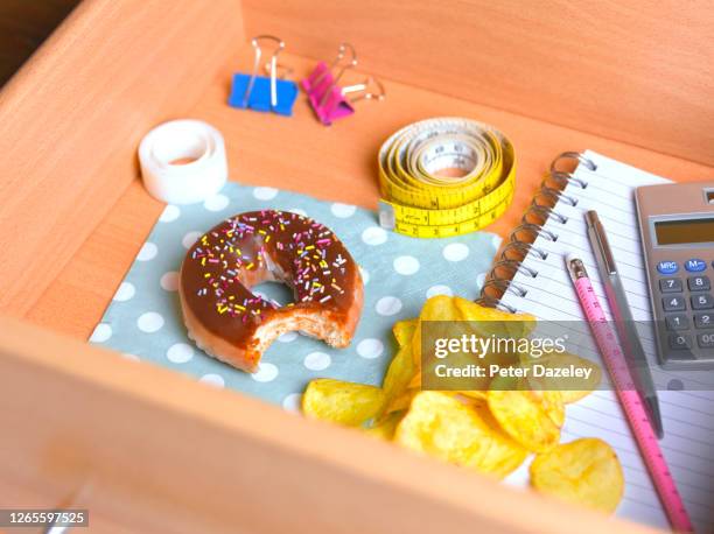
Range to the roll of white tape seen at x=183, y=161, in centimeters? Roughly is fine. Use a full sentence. The roll of white tape seen at x=183, y=161 appears at a camera distance of 80 centimeters.
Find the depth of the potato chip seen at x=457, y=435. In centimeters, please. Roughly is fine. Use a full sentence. The z-distance from the camera to the potato chip seen at x=457, y=435 is 65 centimeters.
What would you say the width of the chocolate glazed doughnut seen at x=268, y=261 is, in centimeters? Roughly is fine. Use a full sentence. The chocolate glazed doughnut seen at x=268, y=261 has a width of 8 centimeters.
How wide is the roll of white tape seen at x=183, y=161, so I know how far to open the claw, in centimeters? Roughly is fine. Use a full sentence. Width-wise, the roll of white tape seen at x=183, y=161 comes in at 4 centimeters.
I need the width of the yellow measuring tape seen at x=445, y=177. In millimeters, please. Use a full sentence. The width across the yellow measuring tape seen at x=445, y=177 works out to 70 millimeters.
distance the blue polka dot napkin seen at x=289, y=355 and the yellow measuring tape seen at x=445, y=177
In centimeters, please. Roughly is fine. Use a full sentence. Measured point to point, the blue polka dot napkin seen at x=289, y=355 and the yellow measuring tape seen at x=445, y=177 are 13 centimeters apart.
